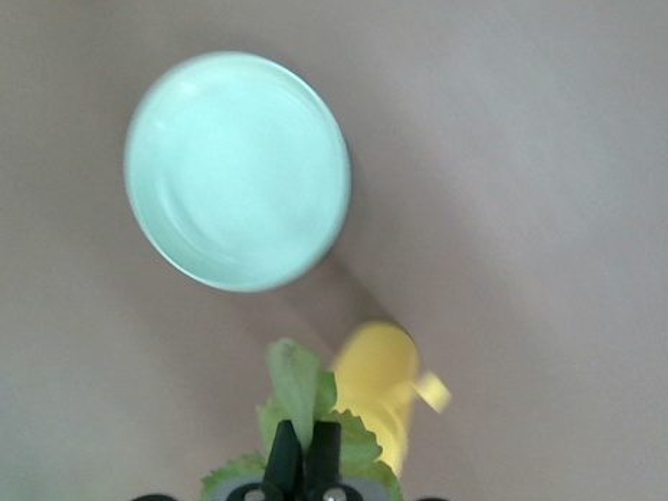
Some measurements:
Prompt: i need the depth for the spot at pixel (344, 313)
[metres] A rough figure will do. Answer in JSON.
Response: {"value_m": 0.50}

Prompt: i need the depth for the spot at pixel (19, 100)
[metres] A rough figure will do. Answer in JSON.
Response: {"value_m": 0.54}

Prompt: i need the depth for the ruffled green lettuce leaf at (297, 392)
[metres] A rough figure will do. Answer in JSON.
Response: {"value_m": 0.17}

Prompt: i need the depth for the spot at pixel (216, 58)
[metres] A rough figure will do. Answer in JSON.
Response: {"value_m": 0.46}

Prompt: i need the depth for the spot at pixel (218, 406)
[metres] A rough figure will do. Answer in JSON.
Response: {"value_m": 0.55}

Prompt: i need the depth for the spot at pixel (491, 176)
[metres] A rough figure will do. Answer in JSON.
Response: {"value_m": 0.45}

